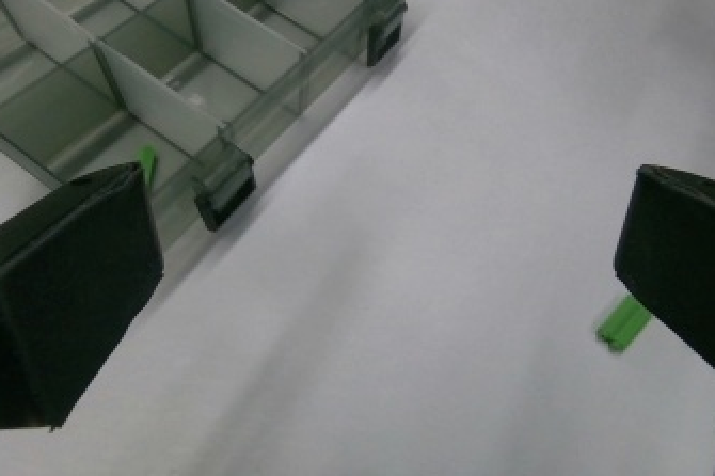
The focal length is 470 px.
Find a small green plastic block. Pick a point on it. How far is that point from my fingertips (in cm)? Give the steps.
Where the fingertips would meet: at (381, 200), depth ≈ 10.8 cm
Small green plastic block: at (626, 321), depth ≈ 19.6 cm
Ahead = object depth - fingertip depth = 19.6 - 10.8 = 8.8 cm
Right of the fingertips ≈ 10.8 cm
Down from the fingertips ≈ 4.8 cm
Distance = sqrt(ahead^2 + right^2 + down^2) = sqrt(8.8^2 + 10.8^2 + 4.8^2) = 14.7 cm
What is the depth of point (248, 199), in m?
0.198
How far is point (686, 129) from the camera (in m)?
0.261
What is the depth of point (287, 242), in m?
0.193
